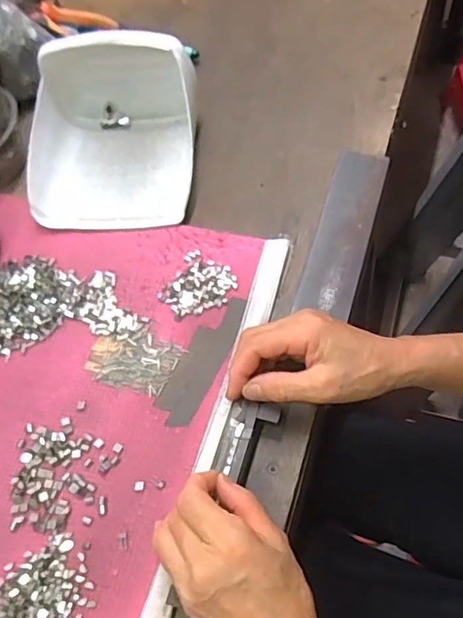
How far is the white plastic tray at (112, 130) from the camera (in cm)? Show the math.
Edges: (110, 30), (110, 230)
Real span ≈ 18.6 cm
Span in the image = 230 - 30 = 200 px
Focal length ≈ 530 px
Depth = focal length * real span / span in the image = 530 * 18.6 / 200 = 49.3 cm
